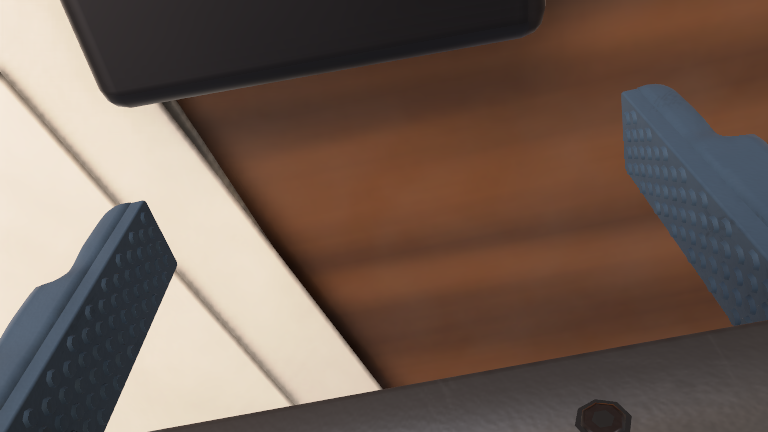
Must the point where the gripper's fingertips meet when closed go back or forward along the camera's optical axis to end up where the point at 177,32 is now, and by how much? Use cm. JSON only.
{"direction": "forward", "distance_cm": 2.2}

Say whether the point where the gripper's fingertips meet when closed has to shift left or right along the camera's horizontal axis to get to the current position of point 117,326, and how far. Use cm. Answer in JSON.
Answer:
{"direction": "left", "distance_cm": 5.3}

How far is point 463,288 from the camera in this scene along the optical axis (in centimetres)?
27.9

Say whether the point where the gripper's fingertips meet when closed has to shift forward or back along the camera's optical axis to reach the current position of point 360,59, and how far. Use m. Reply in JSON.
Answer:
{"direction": "forward", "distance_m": 0.027}

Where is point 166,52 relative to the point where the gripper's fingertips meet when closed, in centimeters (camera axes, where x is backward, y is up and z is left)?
(-2.5, 3.7, 5.9)

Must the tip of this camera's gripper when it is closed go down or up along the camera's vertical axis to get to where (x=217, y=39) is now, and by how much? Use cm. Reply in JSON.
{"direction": "up", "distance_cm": 4.0}

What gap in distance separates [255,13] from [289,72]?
18 millimetres

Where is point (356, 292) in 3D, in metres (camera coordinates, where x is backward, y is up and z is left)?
(-0.280, -0.033, 0.012)

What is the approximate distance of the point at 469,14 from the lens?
0.172 metres

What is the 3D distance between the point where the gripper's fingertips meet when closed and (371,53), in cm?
4.5

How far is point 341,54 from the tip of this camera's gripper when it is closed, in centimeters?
4.6

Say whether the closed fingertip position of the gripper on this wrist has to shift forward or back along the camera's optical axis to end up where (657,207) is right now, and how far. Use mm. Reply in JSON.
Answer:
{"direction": "back", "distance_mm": 22}

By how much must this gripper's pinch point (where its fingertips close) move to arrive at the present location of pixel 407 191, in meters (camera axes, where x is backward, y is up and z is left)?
(-0.100, 0.002, -0.010)

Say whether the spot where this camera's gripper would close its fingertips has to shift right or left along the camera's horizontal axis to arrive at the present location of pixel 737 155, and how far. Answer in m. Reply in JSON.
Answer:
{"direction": "right", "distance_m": 0.059}

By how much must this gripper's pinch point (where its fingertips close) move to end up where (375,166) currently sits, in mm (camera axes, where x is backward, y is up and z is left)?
(-94, 11, 3)

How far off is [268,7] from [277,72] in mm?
18

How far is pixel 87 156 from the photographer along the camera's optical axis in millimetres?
235

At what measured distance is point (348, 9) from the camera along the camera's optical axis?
17.1 cm

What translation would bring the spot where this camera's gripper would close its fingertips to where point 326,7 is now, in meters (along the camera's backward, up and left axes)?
(-0.018, 0.047, 0.015)

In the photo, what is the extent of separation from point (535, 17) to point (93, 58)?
121 mm
